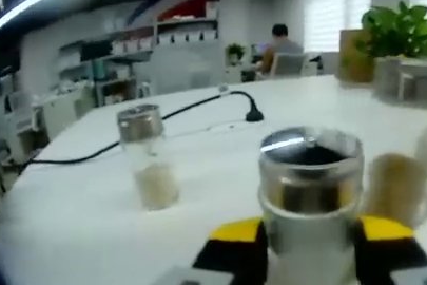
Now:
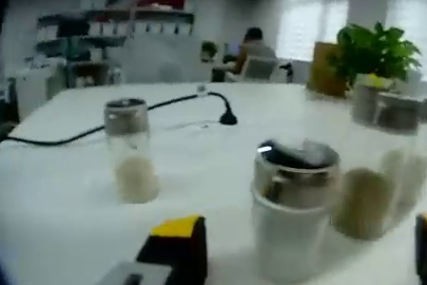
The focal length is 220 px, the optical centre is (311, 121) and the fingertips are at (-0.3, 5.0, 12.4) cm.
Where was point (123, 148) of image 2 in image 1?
[142, 156]
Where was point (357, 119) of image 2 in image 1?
[381, 97]
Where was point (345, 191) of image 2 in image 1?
[373, 182]
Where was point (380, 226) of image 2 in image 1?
[415, 218]
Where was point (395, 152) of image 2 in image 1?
[426, 131]
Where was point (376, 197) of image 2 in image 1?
[408, 185]
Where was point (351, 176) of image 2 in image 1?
[379, 164]
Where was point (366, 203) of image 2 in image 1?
[397, 193]
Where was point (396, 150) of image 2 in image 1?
out of view
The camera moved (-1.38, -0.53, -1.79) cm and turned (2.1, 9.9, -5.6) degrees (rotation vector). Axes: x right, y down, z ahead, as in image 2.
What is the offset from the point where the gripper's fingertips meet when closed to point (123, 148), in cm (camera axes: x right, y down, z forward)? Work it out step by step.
In image 1: (142, 156)
Lens distortion: significant, but it mostly cancels in the depth
With the camera's turn undone = (142, 156) rotated by (-2.1, -9.9, 5.6) degrees = (66, 149)
Disparity in x = 66 - 123 = -57 px
Pixels from centre = 66 - 311 = -245 px
Depth = (focal length × move right - pixels from centre × move ahead) / disparity = (220 × (-1.38) - (-245) × (-1.79)) / (-57) = (-303.6 - 438.55) / (-57) = -742.15 / (-57) = 13.0 cm
Right of the camera ≈ -15.4 cm
Down from the camera ≈ 2.2 cm
Offset = (right, down, depth) - fingertips = (-15.4, 2.2, 13.0) - (-0.3, 5.0, 12.4) = (-15.1, -2.8, 0.6) cm
Between the fingers? no
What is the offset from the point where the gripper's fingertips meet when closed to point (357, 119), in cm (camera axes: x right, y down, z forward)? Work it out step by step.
In image 1: (381, 97)
Lens distortion: small
With the camera's turn undone = (381, 97) rotated by (-2.1, -9.9, 5.6) degrees = (342, 111)
Disparity in x = 342 - 357 = -15 px
Pixels from centre = 342 - 311 = 31 px
Depth = (focal length × move right - pixels from centre × move ahead) / disparity = (220 × (-1.38) - 31 × (-1.79)) / (-15) = (-303.6 - (-55.49)) / (-15) = -248.11 / (-15) = 16.5 cm
Right of the camera = (x - centre x) × depth / focal length = (357 - 311) × 16.5 / 220 = 3.5 cm
Down from the camera = (y - centre y) × depth / focal length = (119 - 121) × 16.5 / 220 = -0.1 cm
Offset = (right, down, depth) - fingertips = (3.5, -0.1, 16.5) - (-0.3, 5.0, 12.4) = (3.8, -5.1, 4.1) cm
Between the fingers? no
